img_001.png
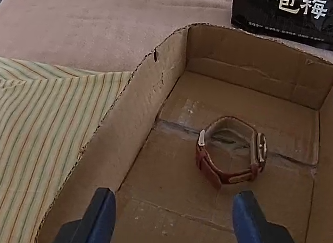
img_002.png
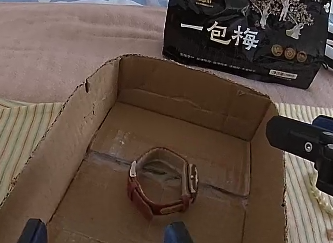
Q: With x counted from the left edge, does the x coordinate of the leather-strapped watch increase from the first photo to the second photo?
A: no
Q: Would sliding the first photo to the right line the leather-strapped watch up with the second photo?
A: no
